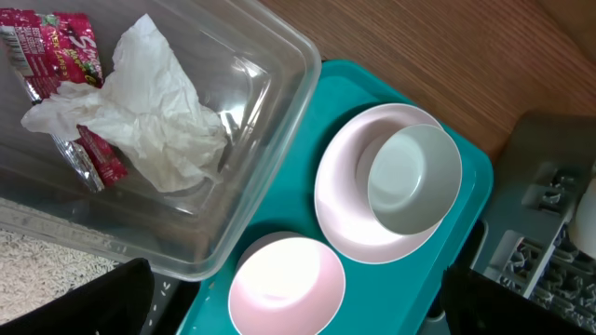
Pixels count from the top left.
Prompt: Determine the left-right offset of the white tissue at (145, 113) from the fingertips.
Response: Left by 122 millimeters

Prompt: Is the small white bowl at (414, 177) to the gripper's left or to its right?
Response: Right

Prompt: Measure the sideways offset of the pink plate at (357, 235) from the jaws.
Response: Right by 69 millimeters

Prompt: What is the projected distance from the fingertips to the white tissue at (145, 113) along the approach direction?
Response: About 165 millimeters

